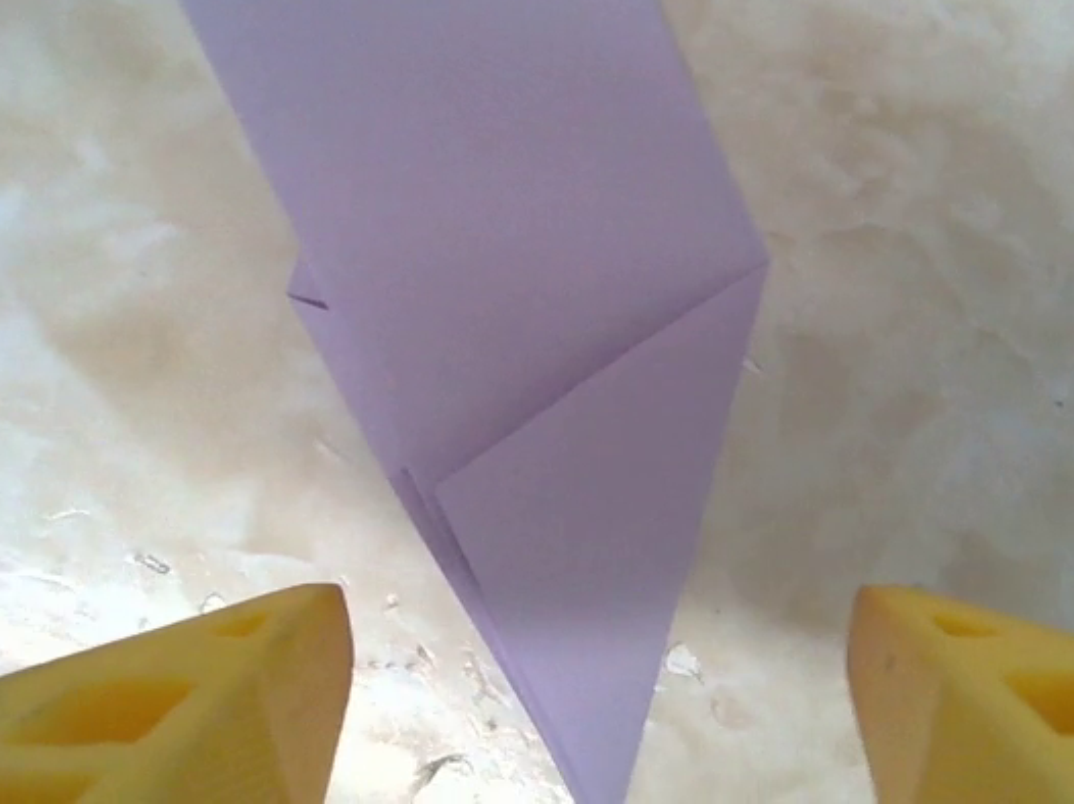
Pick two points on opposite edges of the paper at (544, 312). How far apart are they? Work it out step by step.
Actual span ≈ 10.1 cm
Edges: (345, 397), (751, 225)
Span in the image = √((751 − 345)² + (397 − 225)²) = 441 px
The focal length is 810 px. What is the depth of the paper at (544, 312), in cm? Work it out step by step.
Distance from the camera = focal length × actual span / span in the image = 810 × 10.1 / 441 = 18.6 cm
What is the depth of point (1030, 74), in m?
0.207
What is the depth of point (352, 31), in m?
0.181
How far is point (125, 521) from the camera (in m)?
0.166
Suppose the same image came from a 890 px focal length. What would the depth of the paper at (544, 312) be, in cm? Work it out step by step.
Distance from the camera = focal length × actual span / span in the image = 890 × 10.1 / 441 = 20.4 cm
